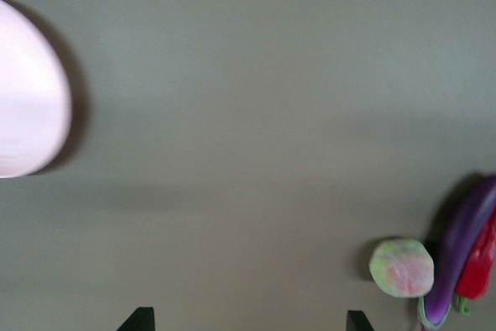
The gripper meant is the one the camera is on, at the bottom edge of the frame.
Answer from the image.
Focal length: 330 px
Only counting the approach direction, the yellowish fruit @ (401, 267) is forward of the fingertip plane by 24 cm.
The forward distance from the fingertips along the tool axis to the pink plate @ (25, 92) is 22 cm.
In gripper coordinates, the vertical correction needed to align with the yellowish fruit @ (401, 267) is 4 cm down.
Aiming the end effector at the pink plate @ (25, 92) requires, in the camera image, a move up.
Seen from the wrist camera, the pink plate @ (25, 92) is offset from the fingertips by 27 cm to the left.
